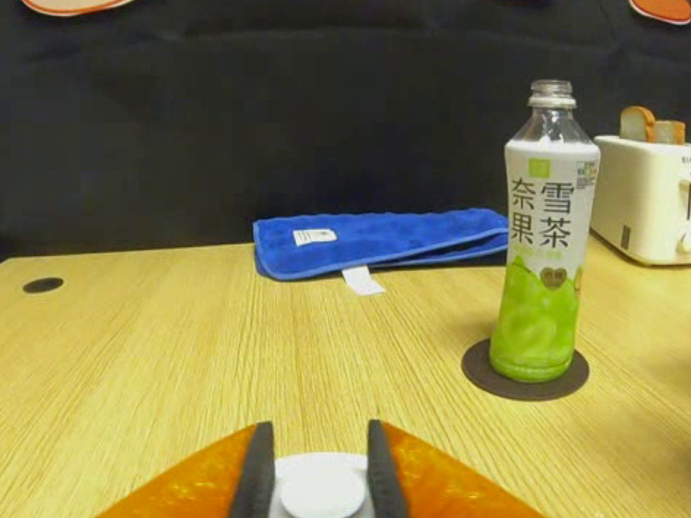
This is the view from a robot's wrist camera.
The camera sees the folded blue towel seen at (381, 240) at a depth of 22.7 inches.
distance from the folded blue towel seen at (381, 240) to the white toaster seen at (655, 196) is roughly 13.7 inches
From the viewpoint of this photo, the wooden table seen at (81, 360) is 14.0 inches away.
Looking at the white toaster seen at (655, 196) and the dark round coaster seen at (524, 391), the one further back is the white toaster.
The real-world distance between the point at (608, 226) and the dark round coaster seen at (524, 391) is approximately 15.4 inches.
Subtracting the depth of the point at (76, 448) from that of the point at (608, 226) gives 12.9 inches.
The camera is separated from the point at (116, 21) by 19.3 inches.
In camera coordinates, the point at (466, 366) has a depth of 13.5 inches.
